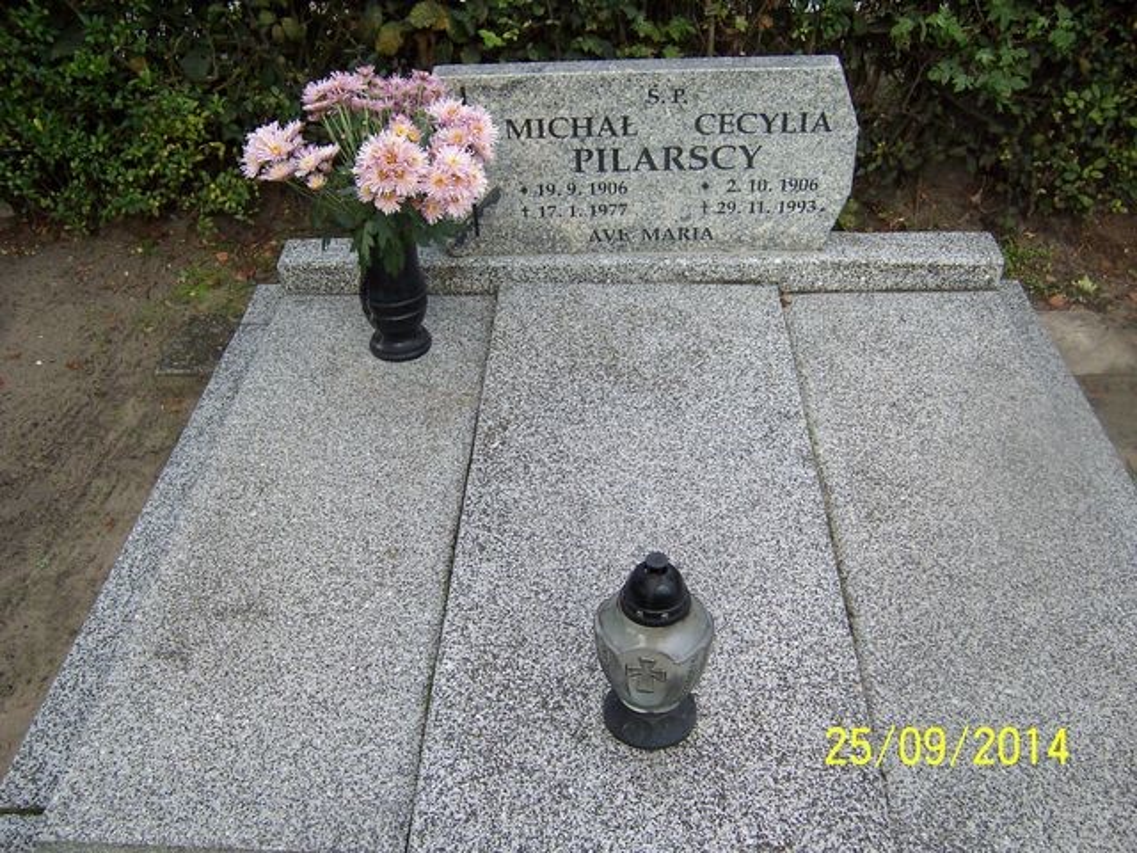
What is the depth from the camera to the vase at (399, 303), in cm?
223.2
